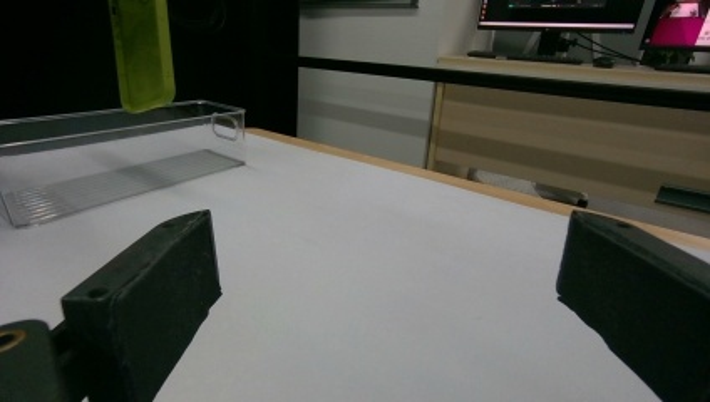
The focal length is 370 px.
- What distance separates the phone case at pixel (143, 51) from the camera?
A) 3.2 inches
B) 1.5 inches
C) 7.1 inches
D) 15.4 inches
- D) 15.4 inches
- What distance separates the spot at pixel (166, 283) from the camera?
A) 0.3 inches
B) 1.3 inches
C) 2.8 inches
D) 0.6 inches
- C) 2.8 inches
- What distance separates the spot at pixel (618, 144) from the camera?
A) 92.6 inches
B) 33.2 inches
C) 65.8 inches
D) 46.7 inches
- D) 46.7 inches
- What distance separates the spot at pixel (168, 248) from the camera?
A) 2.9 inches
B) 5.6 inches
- A) 2.9 inches
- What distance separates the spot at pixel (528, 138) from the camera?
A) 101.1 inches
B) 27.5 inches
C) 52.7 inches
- C) 52.7 inches
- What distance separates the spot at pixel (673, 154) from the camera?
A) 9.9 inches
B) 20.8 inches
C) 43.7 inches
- C) 43.7 inches
